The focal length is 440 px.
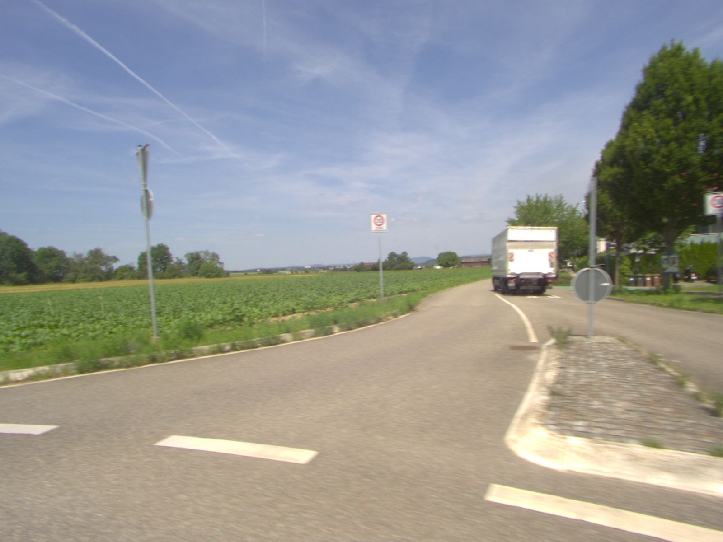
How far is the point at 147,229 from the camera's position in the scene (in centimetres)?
849

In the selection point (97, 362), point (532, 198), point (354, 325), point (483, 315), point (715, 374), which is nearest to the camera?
point (715, 374)

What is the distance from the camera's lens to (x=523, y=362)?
701cm

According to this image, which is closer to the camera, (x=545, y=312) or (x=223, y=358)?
(x=223, y=358)

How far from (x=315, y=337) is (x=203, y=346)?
8.45 feet

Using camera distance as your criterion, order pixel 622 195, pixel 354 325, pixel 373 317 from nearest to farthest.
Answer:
pixel 354 325
pixel 373 317
pixel 622 195

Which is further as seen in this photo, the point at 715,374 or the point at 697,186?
the point at 697,186

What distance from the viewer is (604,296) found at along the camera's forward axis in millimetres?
7624

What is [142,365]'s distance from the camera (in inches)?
292

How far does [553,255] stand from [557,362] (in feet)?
62.0

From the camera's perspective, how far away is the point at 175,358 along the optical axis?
786cm

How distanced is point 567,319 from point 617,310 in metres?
3.37

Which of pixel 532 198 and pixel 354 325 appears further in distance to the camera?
pixel 532 198

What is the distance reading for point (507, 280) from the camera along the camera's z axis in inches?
1025

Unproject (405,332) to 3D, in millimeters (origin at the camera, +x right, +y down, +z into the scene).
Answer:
(1050, 1409, 10527)

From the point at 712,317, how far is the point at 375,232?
10.3 metres

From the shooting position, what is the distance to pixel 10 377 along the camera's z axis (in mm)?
6546

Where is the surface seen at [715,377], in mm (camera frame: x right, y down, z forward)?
(4605, 1342, 5794)

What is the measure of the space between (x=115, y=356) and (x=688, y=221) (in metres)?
20.9

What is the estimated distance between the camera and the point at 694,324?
10909mm

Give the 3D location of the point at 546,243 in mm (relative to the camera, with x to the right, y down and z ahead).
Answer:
(9793, -1387, 23523)

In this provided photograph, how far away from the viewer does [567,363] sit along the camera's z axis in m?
6.07

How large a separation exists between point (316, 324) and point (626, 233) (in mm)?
22435
